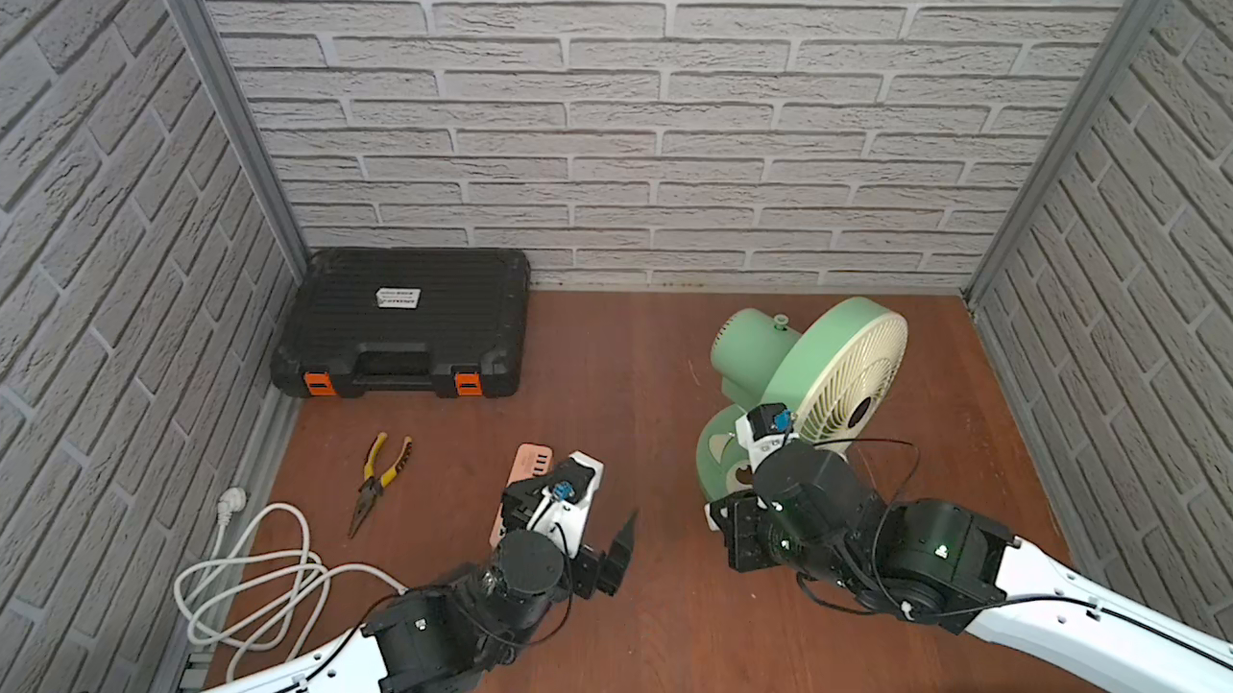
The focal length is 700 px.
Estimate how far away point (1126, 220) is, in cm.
91.2
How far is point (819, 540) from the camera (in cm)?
52.6
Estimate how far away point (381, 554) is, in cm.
92.4
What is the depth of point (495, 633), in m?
0.545
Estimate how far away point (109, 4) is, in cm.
75.3
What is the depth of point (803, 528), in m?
0.524
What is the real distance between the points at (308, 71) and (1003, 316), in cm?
116.4
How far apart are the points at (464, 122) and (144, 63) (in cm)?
38.7
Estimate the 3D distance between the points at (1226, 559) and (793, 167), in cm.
71.9
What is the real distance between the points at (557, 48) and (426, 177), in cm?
30.4
